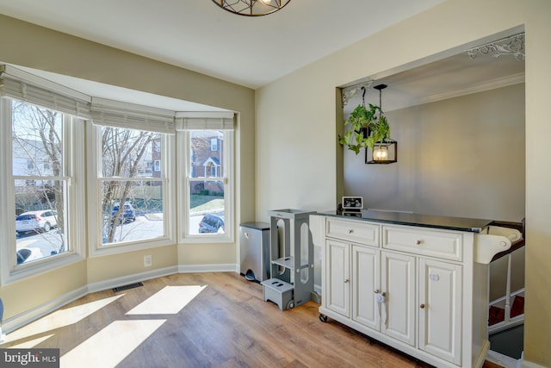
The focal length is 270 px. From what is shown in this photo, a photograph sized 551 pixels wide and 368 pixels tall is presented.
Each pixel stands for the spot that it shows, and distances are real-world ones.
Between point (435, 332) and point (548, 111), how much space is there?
1.55 meters

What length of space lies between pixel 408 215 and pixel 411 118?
2707 mm

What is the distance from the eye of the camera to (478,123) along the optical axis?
3514 mm

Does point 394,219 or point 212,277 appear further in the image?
point 212,277

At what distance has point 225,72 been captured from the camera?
3236mm

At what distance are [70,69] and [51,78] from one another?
0.23 meters

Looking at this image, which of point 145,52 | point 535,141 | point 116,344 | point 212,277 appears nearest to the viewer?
point 535,141

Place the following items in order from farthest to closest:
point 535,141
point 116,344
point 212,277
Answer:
point 212,277 > point 116,344 > point 535,141

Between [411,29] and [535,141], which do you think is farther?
[411,29]

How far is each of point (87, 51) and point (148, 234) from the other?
2193 millimetres

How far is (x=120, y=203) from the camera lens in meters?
3.34

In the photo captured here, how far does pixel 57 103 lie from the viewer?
262 cm

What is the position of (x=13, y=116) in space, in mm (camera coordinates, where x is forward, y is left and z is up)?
(2402, 2368, 607)

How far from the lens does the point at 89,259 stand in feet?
10.1

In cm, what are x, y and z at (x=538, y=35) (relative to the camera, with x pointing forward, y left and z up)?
(165, -163, 92)

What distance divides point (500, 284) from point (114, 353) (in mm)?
4408

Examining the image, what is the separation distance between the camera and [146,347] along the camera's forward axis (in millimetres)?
2072

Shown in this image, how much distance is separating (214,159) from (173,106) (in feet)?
2.85

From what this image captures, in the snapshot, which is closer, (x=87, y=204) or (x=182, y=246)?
(x=87, y=204)

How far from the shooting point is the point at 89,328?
7.64 ft

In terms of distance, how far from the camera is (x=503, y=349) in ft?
9.05

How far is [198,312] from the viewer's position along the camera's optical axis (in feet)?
8.56

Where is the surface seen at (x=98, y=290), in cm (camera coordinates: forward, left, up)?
(312, 207, -124)
